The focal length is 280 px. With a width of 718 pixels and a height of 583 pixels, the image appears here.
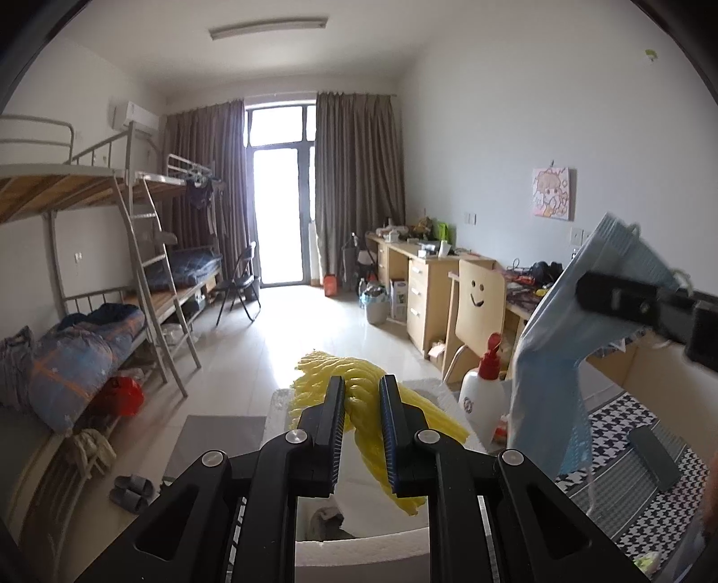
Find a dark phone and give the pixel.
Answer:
(655, 458)

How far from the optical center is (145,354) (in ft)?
5.50

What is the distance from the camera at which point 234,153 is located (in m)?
2.85

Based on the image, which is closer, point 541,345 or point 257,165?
point 541,345

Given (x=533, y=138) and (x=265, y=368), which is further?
(x=265, y=368)

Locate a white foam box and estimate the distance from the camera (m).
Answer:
(355, 550), 0.113 m

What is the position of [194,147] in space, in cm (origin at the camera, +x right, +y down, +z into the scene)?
(-220.5, -218.0, 268.3)

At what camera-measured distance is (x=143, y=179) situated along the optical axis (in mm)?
1276

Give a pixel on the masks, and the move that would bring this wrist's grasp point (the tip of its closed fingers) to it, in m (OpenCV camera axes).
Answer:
[552, 359], offset (0.098, -0.011, -0.015)

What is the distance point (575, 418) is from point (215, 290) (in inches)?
122.30

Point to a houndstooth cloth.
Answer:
[628,485]

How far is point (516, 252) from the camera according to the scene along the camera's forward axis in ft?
5.24

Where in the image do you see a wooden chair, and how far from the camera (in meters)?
(480, 310), 1.148 meters

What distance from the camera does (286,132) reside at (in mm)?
3072

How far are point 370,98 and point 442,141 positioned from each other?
5.098 feet

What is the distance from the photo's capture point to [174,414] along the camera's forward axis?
1317 mm

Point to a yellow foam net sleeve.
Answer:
[364, 399]

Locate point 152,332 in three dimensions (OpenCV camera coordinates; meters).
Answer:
(-1.425, 0.134, 1.497)

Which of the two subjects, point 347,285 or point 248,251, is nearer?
point 248,251

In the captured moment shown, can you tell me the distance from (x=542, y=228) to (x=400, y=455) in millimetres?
1715

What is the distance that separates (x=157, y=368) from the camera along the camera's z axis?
1.67 meters

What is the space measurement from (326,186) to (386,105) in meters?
1.48

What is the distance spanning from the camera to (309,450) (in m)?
0.07
